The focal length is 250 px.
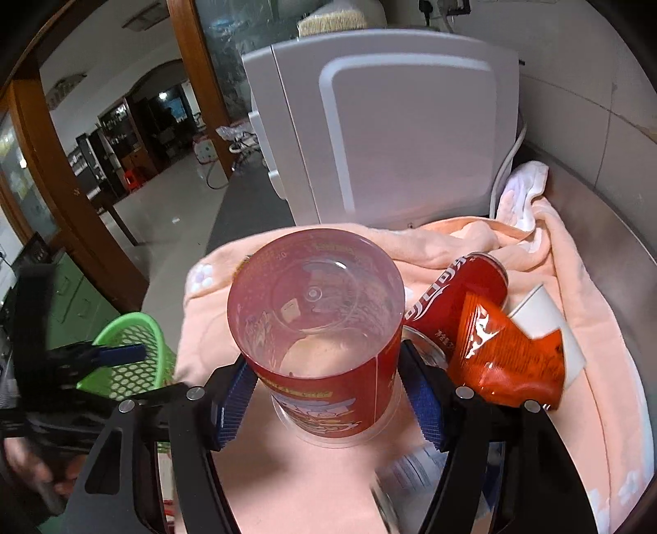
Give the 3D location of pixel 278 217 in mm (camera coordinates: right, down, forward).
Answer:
(-81, -103, 407)

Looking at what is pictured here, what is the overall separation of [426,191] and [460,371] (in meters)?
0.204

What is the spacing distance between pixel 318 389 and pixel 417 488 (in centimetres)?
9.9

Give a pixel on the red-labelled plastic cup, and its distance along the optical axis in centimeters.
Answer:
(325, 353), 8.4 centimeters

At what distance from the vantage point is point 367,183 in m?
0.246

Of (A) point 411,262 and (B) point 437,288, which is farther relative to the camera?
(A) point 411,262

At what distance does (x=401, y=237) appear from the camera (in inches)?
9.91

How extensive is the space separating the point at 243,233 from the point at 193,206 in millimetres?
2466

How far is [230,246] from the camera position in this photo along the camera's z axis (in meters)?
0.307

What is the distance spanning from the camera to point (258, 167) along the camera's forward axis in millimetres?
603

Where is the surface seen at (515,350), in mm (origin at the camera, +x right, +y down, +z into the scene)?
(116, 43, 120)

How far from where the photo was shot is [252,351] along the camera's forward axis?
0.277ft

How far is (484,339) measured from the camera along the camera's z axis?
130mm

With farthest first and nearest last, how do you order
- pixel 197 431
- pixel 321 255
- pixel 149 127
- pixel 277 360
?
pixel 149 127, pixel 321 255, pixel 277 360, pixel 197 431

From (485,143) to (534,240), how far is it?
13.6cm

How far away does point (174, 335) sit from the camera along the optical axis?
1251 millimetres

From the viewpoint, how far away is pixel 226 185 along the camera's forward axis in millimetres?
2525

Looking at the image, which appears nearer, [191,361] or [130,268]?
[191,361]
